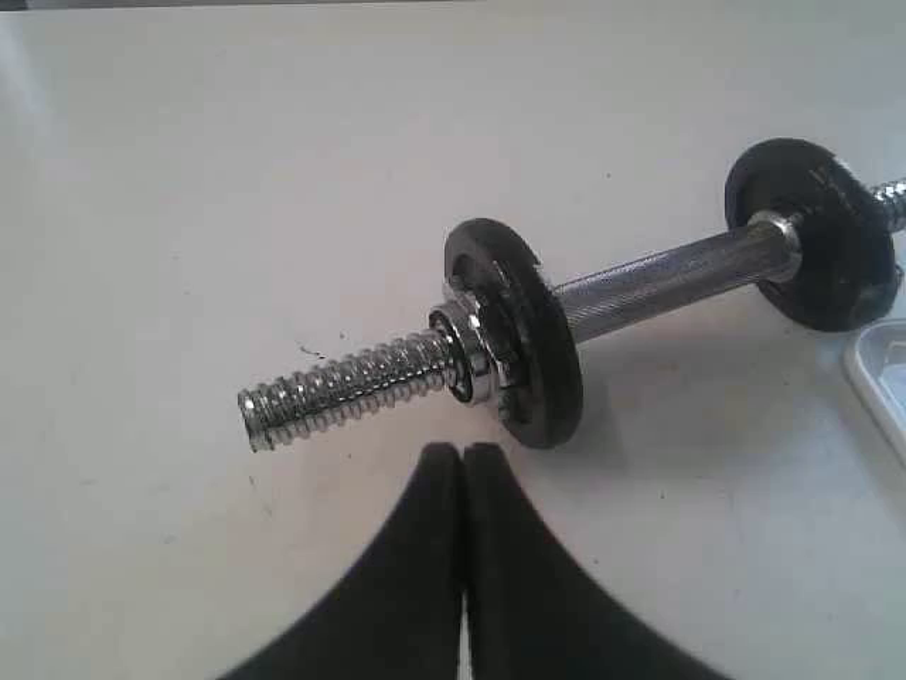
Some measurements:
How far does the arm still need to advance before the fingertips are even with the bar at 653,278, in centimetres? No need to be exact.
14 centimetres.

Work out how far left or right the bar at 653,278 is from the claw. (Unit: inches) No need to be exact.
Right by 3 inches.

